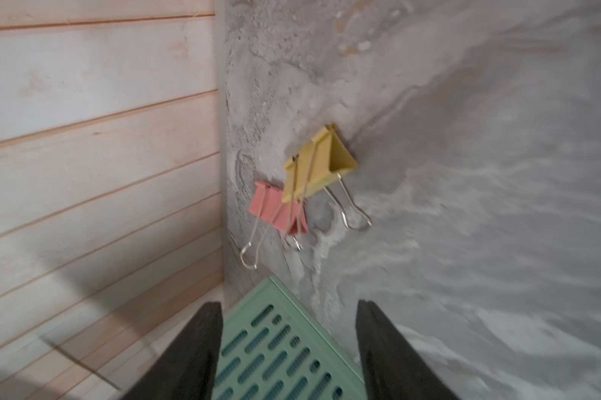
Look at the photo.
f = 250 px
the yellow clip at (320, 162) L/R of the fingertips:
right
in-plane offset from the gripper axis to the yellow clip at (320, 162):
1 centimetre right and 3 centimetres up
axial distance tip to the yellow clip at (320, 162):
6 centimetres
